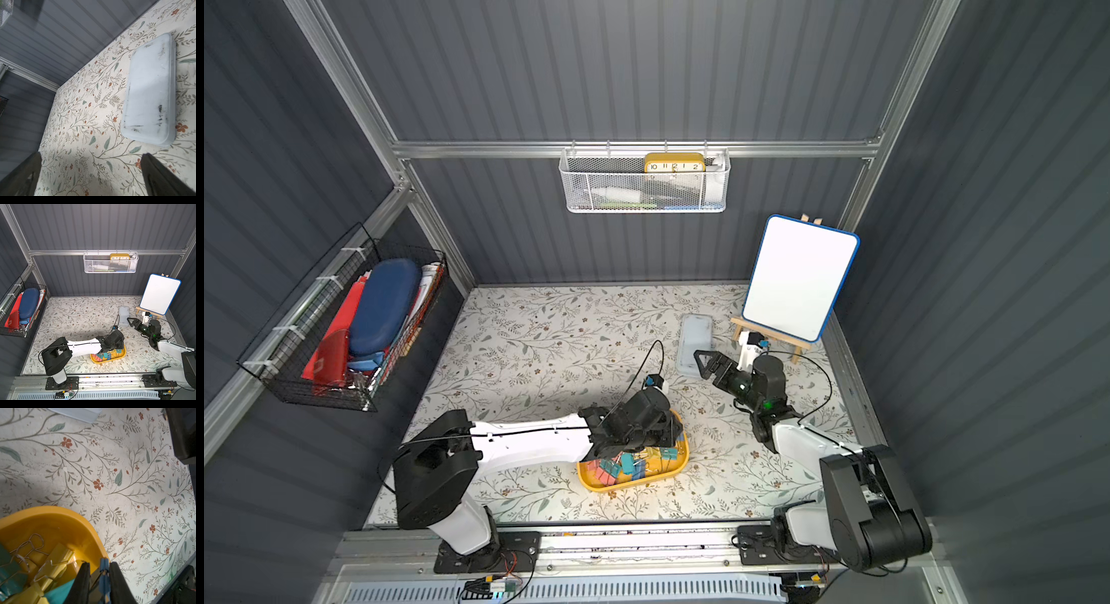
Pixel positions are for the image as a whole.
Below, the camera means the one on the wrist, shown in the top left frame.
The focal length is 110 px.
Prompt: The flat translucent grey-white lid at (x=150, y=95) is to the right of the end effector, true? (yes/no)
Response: yes

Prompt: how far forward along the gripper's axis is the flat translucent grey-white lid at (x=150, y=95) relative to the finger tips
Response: Estimated 11.4 cm.

